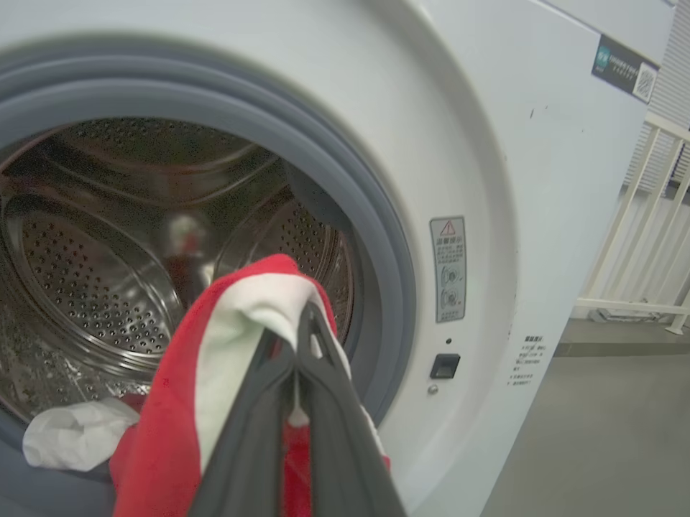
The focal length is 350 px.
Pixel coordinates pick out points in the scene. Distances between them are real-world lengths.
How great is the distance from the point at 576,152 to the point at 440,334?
14.2 cm

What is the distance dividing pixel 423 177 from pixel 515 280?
9.5 cm

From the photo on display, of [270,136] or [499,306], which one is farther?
[499,306]

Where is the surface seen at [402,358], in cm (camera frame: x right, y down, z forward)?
(4.0, 7.1, 24.8)

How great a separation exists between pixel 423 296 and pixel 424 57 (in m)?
0.14

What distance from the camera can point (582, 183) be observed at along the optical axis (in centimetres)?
22.9

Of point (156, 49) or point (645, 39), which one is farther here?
point (645, 39)

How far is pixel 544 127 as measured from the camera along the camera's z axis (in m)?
0.21

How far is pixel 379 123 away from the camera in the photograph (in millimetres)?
191

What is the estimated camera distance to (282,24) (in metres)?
0.16

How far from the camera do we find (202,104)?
0.527ft

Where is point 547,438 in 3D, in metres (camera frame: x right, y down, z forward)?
(0.608, 0.543, 1.071)

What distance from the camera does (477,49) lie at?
18.8 cm

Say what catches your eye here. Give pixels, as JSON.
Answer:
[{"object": "steel drum", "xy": [84, 278]}]

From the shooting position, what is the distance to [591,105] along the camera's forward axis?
0.710 feet

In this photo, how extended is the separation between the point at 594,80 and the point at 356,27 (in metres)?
0.14

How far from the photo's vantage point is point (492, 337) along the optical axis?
26.0 centimetres
